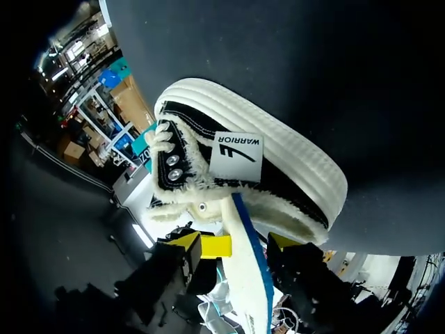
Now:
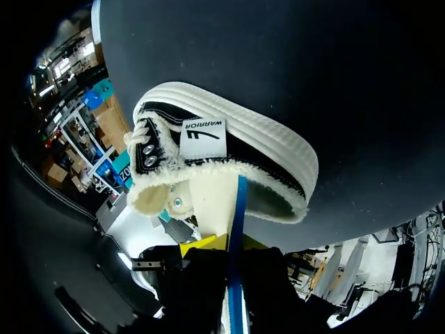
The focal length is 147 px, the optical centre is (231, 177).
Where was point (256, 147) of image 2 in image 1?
[294, 179]
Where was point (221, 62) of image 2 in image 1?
[258, 68]
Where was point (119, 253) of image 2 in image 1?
[133, 225]
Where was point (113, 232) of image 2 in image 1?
[129, 204]
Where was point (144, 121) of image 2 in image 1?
[167, 123]
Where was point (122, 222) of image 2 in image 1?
[138, 194]
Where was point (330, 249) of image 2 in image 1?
hidden
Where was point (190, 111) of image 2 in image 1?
[219, 122]
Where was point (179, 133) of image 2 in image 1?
[208, 147]
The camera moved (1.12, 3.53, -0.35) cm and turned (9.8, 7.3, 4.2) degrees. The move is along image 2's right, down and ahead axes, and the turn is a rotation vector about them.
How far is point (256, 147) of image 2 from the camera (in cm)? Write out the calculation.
Same point in image 1: (294, 179)
Lens distortion: small
Corrected for the turn = (294, 179) rotated by (-9.8, -7.3, -4.2) degrees = (274, 200)
Parallax in y = 200 - 147 = 53 px
Pixels from centre = 200 - 177 = 23 px
Depth = (focal length * move down - pixels from centre * move ahead) / parallax = (147 * 3.53 - 23 * (-0.35)) / 53 = (518.91 - (-8.05)) / 53 = 526.96 / 53 = 9.9 cm
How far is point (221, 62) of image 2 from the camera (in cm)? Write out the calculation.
Same point in image 1: (258, 68)
Lens distortion: too large to triangulate
Depth by eye ≈ 9.3 cm
